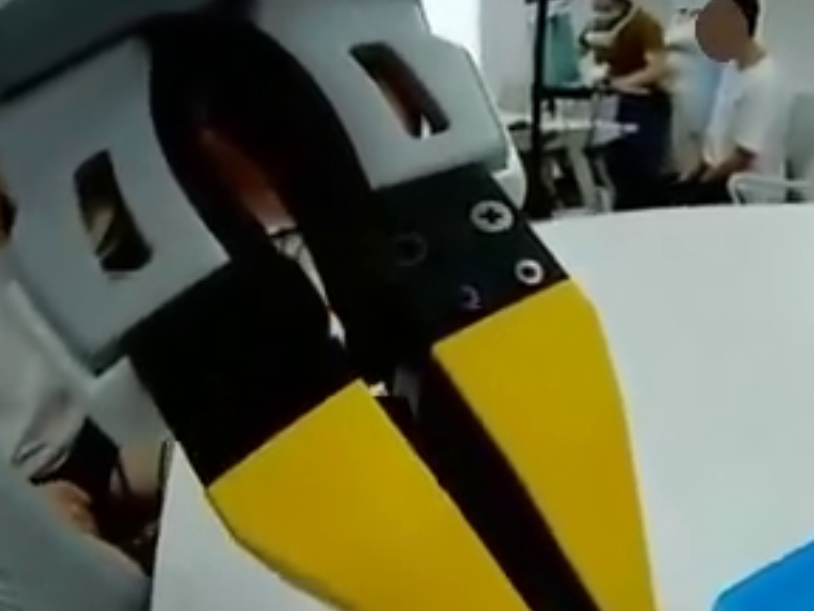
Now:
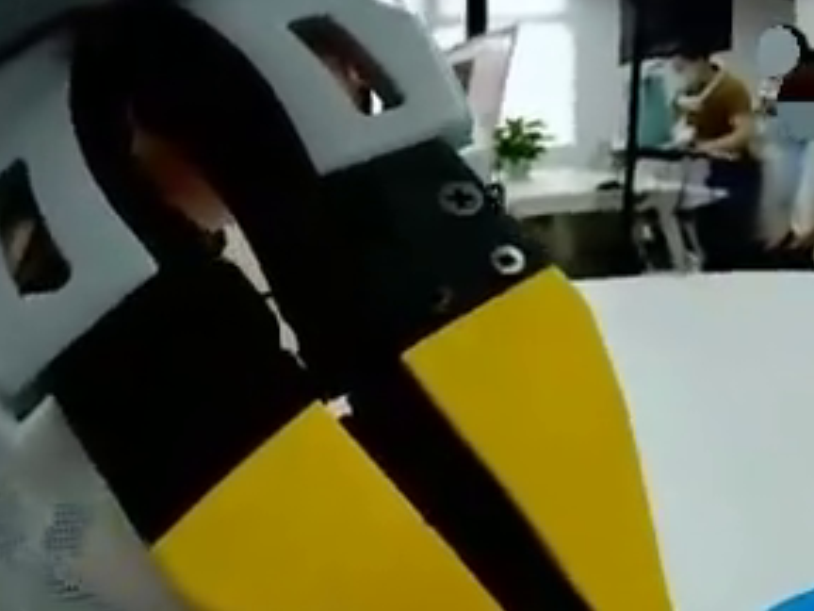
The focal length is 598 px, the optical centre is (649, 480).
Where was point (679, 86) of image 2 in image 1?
[587, 22]
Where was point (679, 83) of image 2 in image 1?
[587, 19]
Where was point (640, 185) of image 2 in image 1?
[548, 124]
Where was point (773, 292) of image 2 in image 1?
[700, 231]
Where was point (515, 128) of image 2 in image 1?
hidden
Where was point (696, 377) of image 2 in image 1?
[616, 326]
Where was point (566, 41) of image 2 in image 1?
out of view
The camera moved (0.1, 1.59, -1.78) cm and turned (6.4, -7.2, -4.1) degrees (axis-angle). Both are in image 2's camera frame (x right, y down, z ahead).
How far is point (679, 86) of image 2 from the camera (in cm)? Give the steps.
In image 1: (587, 22)
Lens distortion: too large to triangulate
Depth ≈ 168.0 cm
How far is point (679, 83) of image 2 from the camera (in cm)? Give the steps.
In image 1: (587, 19)
Lens distortion: too large to triangulate
Depth ≈ 168.7 cm
